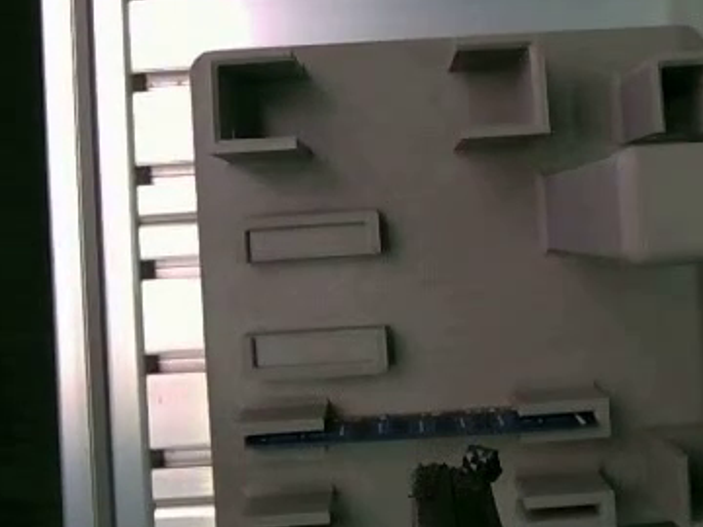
how far away is the spot at (82, 283) from the camera in this shot
Tell me briefly.

The spot at (82, 283) sits about 0.334 meters away.

From where the camera sits, does the spot at (202, 344) lie nearer than the spot at (40, 373)? (Y/N)

Y

Depth reading at the spot at (541, 260)? Tell me briefly.

Estimated at 0.318 meters.

From where this photo was taken, how far away is the spot at (625, 22)? Tell me briefly.

The spot at (625, 22) sits about 0.316 meters away.

How far does the spot at (676, 434) lie from the point of view of this shot? Tell me briefly.

Depth: 0.314 meters.

